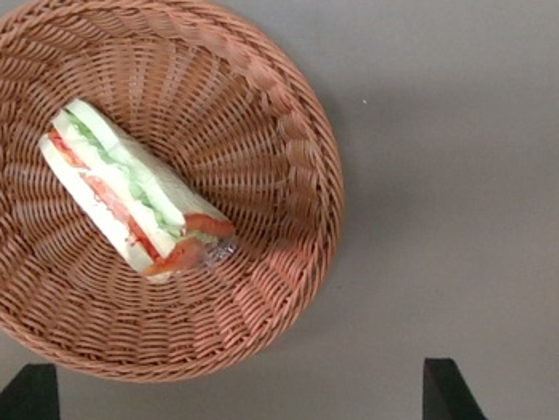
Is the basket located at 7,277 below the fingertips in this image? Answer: No
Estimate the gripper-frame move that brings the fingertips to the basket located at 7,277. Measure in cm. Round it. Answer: Left: 20 centimetres, then down: 10 centimetres, then forward: 30 centimetres
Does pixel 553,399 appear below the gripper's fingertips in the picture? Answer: Yes
